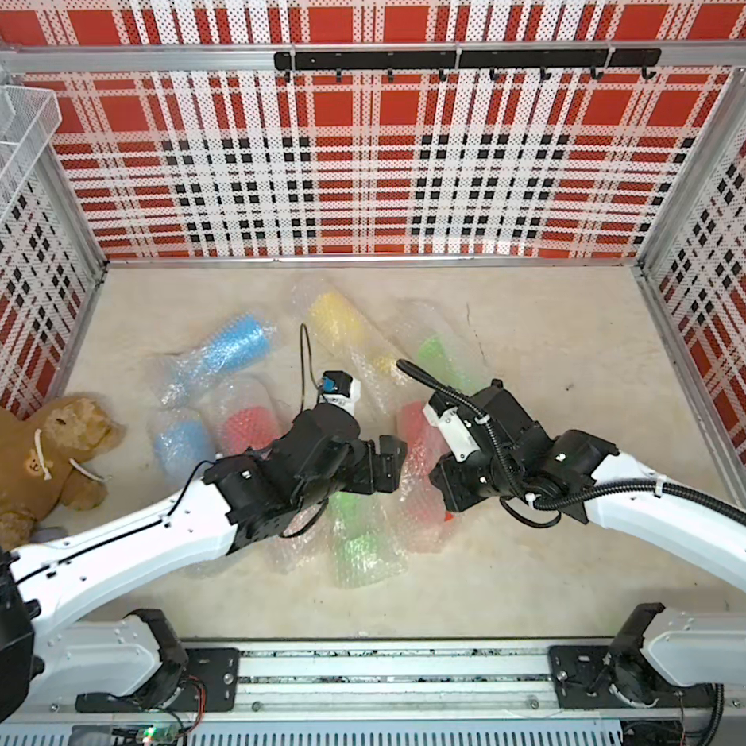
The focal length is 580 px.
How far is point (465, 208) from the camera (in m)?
1.20
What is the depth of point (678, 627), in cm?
61.2
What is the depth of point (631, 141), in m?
1.06
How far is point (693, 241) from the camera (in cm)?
112.8
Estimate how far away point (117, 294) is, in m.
1.20
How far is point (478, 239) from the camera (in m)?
1.27
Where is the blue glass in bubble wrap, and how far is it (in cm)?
(243, 338), 101.0 cm
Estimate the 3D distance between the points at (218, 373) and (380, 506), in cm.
35.5
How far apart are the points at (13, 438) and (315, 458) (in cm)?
55.2
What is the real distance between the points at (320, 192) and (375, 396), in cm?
44.0
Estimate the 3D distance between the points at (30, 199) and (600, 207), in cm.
109.4
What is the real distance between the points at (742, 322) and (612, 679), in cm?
61.8
